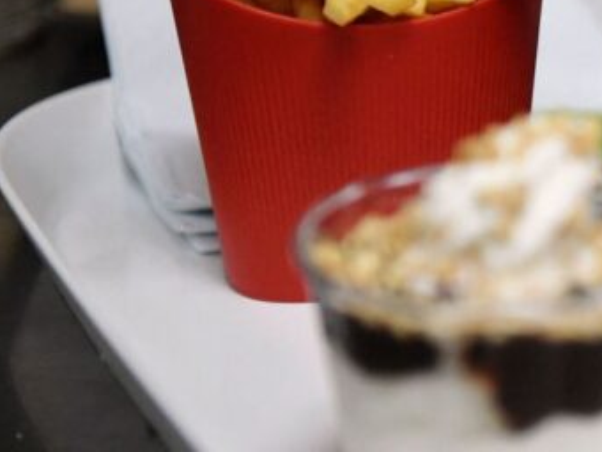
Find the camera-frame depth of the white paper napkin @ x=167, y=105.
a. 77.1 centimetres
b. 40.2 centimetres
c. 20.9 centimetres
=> a. 77.1 centimetres
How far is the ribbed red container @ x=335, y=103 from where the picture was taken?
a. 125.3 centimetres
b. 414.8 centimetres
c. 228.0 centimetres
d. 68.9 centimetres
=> d. 68.9 centimetres
